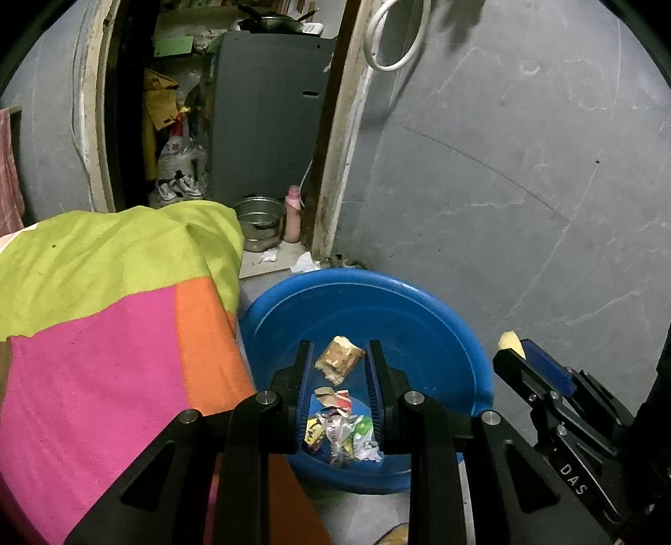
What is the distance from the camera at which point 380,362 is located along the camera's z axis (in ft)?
0.325

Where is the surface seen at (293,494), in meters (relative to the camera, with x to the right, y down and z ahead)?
(-0.019, 0.100, 0.083)

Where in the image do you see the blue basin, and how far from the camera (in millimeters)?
(441, 319), 307 millimeters

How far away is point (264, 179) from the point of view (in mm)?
1031

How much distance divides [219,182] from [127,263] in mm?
943

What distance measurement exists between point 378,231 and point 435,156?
33.6 centimetres

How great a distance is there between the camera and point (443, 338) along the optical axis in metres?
0.301

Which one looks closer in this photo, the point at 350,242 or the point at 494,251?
the point at 494,251

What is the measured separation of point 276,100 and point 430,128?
0.616 metres

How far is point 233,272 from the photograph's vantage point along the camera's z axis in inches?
6.95

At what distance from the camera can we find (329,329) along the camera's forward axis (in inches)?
14.41

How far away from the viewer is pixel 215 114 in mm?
741

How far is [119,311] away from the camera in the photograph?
0.353ft

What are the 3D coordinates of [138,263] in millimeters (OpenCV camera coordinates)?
(-126, -7, 130)

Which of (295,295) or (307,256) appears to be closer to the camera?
(295,295)

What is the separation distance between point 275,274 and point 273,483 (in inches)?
33.84

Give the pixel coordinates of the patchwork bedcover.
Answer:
(104, 319)

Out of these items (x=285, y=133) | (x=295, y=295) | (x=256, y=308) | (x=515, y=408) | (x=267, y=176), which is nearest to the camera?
(x=256, y=308)

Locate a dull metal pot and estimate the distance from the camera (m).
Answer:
(257, 222), 0.893 m

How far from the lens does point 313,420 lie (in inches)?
14.99
